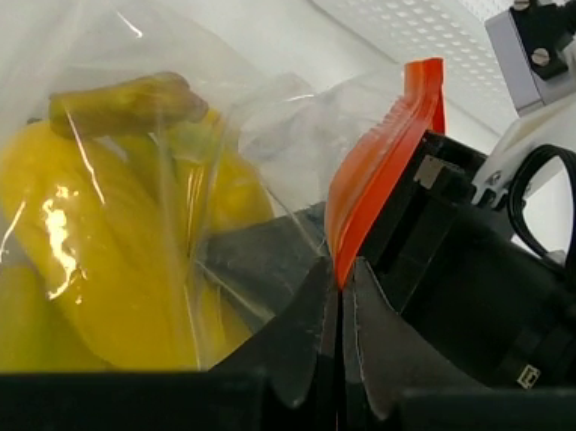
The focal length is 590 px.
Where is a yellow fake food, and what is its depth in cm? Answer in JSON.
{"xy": [82, 217], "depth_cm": 22.2}
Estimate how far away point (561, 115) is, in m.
0.19
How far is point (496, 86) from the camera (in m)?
0.43
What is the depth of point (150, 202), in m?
0.24
